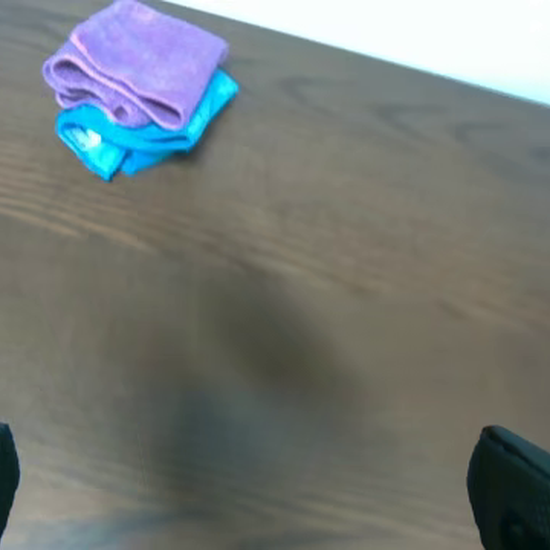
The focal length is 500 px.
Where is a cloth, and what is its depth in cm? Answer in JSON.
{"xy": [135, 63], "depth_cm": 39.7}
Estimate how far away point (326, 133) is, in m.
0.51
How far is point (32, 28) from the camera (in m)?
0.50
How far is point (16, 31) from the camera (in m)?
0.49
